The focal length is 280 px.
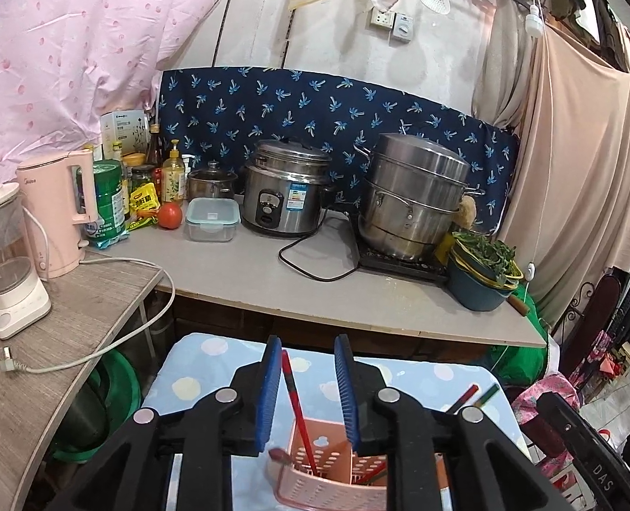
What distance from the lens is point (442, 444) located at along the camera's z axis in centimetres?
6.1

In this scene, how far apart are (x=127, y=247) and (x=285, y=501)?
65.5 cm

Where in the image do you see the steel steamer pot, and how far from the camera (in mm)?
(415, 194), 650 mm

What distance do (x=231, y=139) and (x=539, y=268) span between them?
1.450m

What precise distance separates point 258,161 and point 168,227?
0.318 m

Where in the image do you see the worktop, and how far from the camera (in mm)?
(261, 279), 603 mm

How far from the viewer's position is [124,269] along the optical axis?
1.570ft

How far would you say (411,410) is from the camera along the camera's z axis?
6.7 cm

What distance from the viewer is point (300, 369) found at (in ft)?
1.479

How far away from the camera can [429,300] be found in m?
0.678

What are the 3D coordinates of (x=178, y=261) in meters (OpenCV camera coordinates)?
(-0.320, 0.011, 0.597)

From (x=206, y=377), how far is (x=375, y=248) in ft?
1.791

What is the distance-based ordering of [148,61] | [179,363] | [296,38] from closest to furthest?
[179,363]
[148,61]
[296,38]

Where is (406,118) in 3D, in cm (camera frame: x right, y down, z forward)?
(33.2, -49.9, 88.0)

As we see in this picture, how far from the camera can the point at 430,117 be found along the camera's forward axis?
87.3cm

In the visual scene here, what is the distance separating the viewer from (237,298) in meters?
0.532

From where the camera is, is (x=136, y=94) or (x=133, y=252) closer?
(x=133, y=252)

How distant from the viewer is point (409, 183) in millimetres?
646
